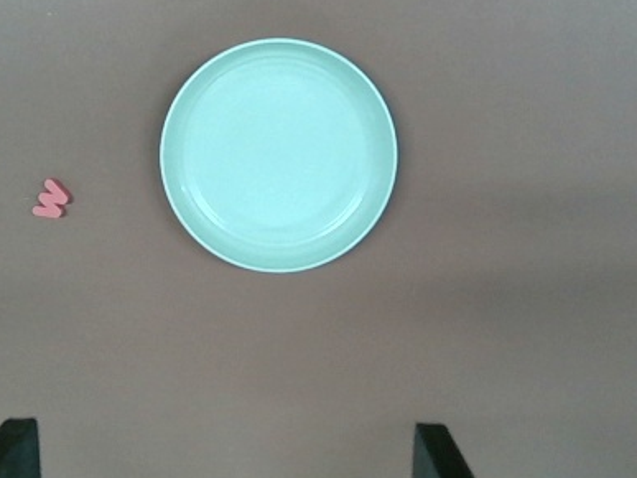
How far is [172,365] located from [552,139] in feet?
1.32

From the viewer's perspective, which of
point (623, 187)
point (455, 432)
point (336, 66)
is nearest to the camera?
point (336, 66)

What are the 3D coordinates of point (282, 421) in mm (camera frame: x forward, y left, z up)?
(630, 36, -177)

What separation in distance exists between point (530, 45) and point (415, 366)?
308 mm

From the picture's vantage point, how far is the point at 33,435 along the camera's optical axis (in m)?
0.15

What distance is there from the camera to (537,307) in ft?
2.00

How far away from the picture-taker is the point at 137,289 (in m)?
0.58

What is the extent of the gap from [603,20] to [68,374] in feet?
1.89

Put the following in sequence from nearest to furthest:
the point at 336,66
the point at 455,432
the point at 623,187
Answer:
the point at 336,66, the point at 623,187, the point at 455,432

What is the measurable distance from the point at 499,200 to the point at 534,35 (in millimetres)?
143

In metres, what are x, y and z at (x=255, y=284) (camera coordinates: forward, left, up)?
(0.588, 0.058, -0.041)

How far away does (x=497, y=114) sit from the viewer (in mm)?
557

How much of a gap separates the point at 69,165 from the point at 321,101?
0.23 meters

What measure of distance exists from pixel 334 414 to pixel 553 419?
21.4 cm

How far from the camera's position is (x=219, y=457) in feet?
2.09

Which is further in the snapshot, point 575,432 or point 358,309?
point 575,432

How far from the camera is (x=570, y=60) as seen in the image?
54.7 cm

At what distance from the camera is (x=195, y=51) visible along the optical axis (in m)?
0.52

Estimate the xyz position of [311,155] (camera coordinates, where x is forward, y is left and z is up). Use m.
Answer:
(0.553, 0.006, 0.073)

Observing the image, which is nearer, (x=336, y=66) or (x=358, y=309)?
(x=336, y=66)

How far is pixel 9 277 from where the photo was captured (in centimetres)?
57.1

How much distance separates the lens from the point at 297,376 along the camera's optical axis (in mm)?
617

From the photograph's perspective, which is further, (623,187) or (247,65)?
(623,187)
